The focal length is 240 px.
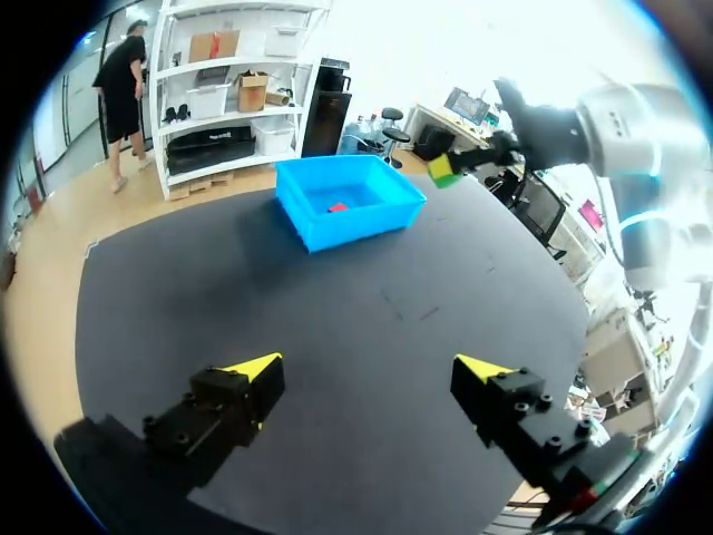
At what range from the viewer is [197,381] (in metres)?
0.06

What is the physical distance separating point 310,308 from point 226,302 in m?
0.11

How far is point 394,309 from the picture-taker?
320 mm

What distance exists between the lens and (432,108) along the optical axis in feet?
7.33

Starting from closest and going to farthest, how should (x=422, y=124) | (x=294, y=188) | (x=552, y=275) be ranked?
(x=294, y=188), (x=552, y=275), (x=422, y=124)

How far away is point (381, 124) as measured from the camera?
83.52 inches

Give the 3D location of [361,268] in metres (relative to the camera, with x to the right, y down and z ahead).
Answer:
(-0.008, -0.007, 0.351)

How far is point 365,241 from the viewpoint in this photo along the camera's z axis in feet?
1.28

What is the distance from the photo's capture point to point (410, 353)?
0.932 feet

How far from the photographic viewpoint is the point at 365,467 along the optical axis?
0.18 meters

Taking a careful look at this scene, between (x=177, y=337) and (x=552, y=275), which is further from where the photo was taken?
(x=552, y=275)

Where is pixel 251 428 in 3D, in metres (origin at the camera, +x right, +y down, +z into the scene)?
(-0.044, 0.059, 0.066)

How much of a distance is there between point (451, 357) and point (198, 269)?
1.228ft

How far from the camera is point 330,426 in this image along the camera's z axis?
204 mm

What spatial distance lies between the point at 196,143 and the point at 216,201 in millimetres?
1458

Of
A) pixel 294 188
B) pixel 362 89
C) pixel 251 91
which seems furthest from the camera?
pixel 362 89

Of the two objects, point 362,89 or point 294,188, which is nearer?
point 294,188

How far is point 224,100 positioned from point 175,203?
77.5 cm

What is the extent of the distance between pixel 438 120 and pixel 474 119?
45.9cm

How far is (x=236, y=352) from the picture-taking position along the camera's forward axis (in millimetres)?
223

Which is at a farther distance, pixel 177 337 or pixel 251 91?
pixel 251 91

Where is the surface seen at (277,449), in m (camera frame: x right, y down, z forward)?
(-0.089, 0.176, 0.172)

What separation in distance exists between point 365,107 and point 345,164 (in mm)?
2122
